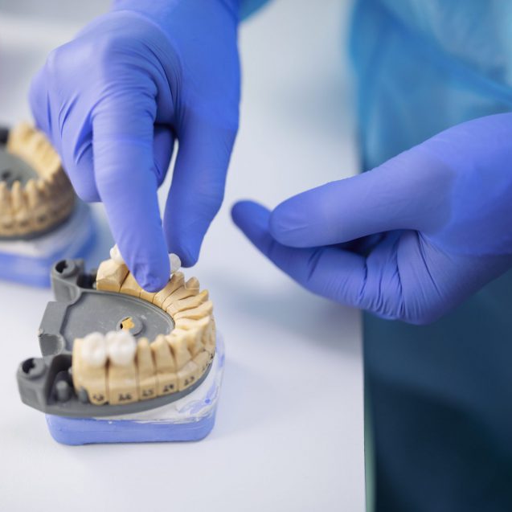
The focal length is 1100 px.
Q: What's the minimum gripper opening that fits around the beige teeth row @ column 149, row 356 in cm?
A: 5.8
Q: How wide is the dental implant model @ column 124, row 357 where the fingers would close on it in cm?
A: 7.2
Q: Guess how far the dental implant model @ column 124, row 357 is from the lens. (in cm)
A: 38.9
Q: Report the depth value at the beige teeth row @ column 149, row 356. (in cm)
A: 39.4
